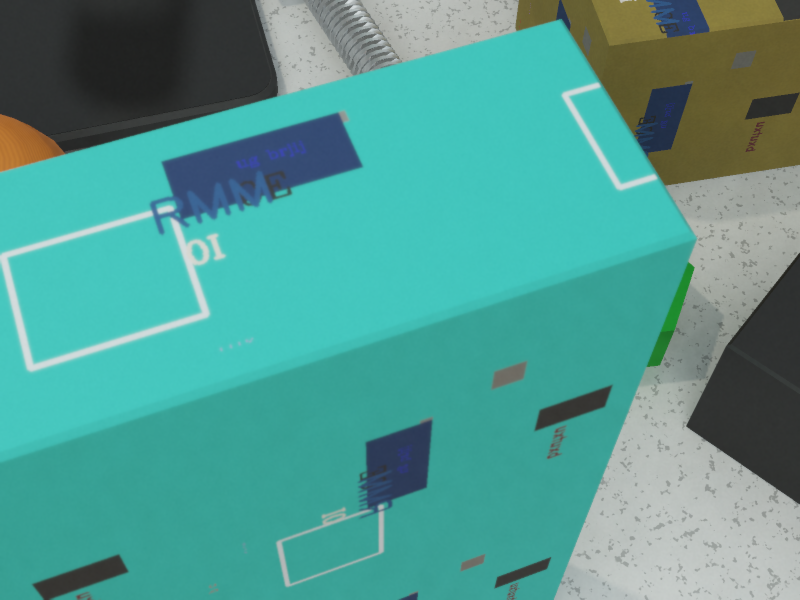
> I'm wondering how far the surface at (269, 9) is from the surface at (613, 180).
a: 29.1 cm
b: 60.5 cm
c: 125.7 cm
a
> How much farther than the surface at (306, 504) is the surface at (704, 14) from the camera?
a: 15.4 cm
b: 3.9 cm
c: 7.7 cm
a
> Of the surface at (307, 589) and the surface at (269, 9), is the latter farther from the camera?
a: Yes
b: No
a
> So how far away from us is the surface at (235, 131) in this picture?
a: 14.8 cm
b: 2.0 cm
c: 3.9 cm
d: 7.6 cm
a
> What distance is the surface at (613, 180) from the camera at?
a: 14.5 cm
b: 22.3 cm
a
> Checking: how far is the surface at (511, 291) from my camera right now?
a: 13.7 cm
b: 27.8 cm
a
